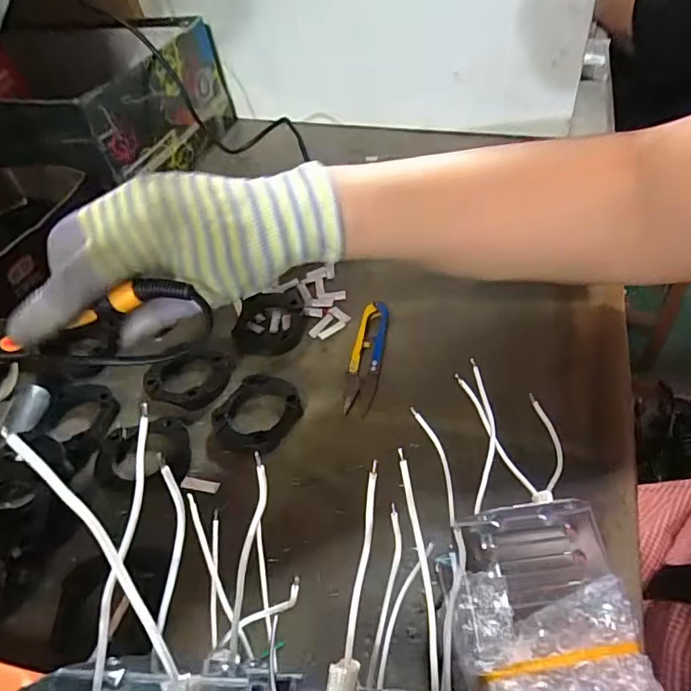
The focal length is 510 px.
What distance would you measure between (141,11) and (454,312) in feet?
1.65

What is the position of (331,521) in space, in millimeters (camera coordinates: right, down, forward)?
(-8, 99, 282)

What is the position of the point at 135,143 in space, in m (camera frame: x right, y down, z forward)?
(-0.203, -0.195, 0.508)

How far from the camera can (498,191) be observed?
0.965 ft

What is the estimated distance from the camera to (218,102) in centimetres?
62.2

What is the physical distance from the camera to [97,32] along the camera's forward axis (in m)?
0.61

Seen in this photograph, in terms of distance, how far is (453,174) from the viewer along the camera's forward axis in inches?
11.73

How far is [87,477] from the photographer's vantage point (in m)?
0.32

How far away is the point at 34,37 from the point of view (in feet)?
2.04

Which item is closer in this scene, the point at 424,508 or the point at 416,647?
the point at 416,647

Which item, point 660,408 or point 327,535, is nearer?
point 327,535

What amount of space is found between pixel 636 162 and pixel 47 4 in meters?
0.64

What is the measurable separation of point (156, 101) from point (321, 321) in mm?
309

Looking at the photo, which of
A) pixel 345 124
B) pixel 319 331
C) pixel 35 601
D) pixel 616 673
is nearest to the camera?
pixel 616 673

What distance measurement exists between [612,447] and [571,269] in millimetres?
113

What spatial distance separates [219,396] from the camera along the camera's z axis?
1.173 feet

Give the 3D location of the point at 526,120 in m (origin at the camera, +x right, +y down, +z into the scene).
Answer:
(0.195, -0.242, 0.548)

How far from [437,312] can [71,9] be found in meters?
0.54

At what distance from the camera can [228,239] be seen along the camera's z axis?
265mm

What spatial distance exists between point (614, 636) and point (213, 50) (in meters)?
0.65

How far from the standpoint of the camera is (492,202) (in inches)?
11.58

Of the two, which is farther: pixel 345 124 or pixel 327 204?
pixel 345 124

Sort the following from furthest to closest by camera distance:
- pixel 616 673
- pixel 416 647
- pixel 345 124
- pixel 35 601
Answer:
pixel 345 124 → pixel 35 601 → pixel 416 647 → pixel 616 673
